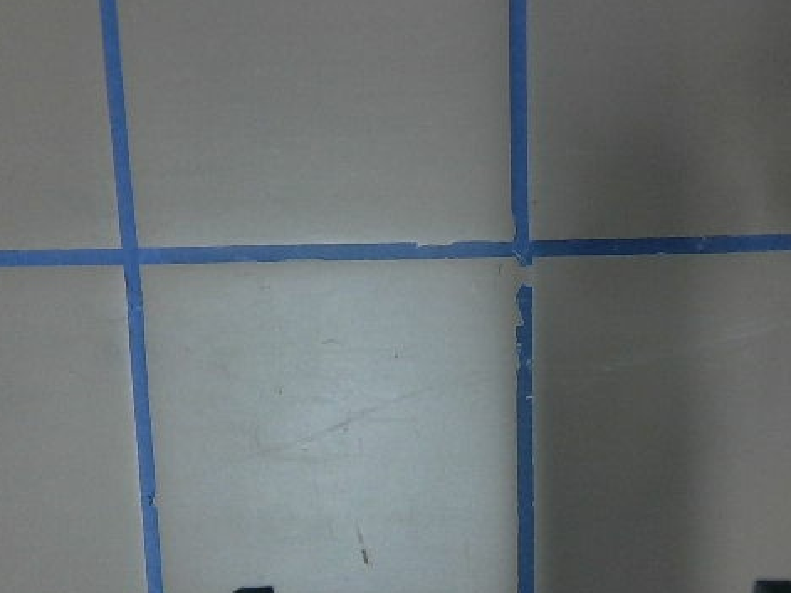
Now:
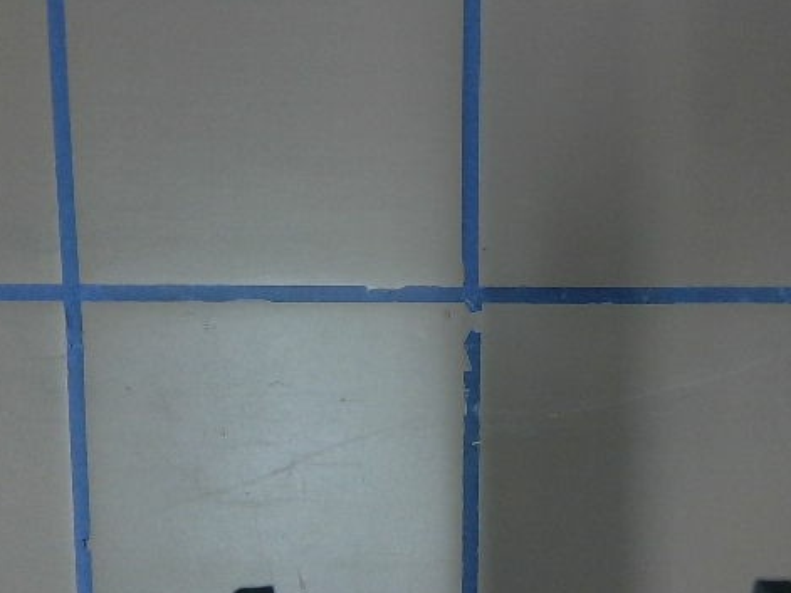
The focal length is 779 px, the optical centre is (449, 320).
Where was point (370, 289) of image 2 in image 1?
[420, 246]
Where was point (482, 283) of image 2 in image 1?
[533, 236]
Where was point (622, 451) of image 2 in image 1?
[677, 403]
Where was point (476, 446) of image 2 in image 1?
[529, 400]
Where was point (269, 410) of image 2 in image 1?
[324, 368]
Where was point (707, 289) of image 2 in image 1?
[764, 237]
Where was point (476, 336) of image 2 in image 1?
[527, 291]
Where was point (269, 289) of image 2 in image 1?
[321, 248]
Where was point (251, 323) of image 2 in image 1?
[304, 282]
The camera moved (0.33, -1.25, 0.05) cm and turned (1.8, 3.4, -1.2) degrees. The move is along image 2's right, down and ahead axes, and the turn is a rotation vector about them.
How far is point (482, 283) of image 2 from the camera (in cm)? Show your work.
In image 1: (533, 236)
Lens distortion: small
Corrected for the turn = (533, 236) rotated by (-1.8, -3.4, 1.2) degrees = (488, 262)
Shift in y = 262 - 283 = -21 px
Pixels from centre = 262 - 320 = -58 px
Depth = (focal length × move down - pixels from centre × move ahead) / shift = (779 × (-1.25) - (-58) × 0.05) / (-21) = (-973.75 - (-2.9)) / (-21) = -970.85 / (-21) = 46.2 cm
